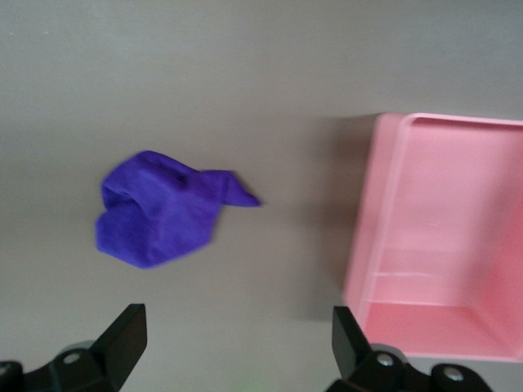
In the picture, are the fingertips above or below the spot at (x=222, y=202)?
The fingertips appear below the spot at (x=222, y=202) in the picture.

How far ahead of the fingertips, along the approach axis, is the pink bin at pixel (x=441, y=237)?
Approximately 0.302 meters.

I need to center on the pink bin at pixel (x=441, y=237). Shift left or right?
My answer: right.

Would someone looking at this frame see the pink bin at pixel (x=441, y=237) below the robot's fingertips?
No.

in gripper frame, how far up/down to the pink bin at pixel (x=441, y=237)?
You'd move 0.036 meters down.

